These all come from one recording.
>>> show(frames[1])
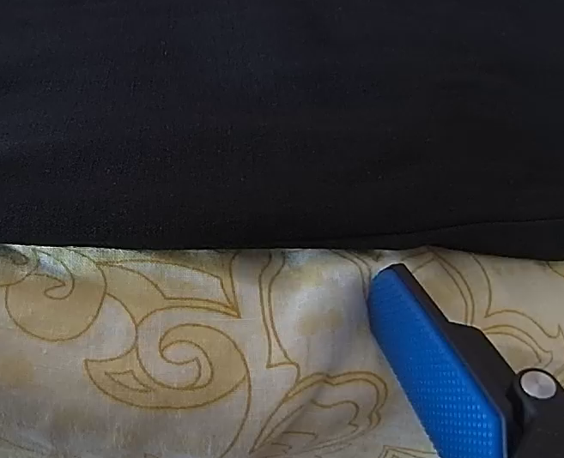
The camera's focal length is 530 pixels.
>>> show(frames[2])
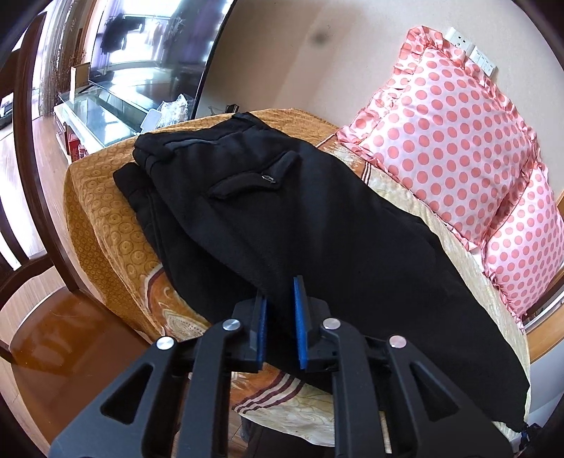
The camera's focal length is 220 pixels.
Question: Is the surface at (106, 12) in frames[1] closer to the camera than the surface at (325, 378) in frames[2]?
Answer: No.

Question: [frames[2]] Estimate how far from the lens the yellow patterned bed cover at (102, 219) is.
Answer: 11.7 cm.

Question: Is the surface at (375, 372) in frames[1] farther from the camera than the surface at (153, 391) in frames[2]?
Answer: Yes.

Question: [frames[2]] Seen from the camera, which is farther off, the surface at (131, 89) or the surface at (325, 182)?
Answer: The surface at (131, 89).

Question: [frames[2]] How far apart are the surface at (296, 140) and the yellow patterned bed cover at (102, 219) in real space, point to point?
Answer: 22.3 cm.

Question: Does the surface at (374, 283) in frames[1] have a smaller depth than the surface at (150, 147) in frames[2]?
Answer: Yes.

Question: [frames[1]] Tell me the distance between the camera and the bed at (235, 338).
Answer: 10.9 cm.

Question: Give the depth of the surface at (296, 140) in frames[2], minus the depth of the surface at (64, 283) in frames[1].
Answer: 14.1 cm.

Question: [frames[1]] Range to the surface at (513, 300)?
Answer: 12.9 cm.

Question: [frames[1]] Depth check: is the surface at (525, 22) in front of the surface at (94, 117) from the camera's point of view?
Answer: No.

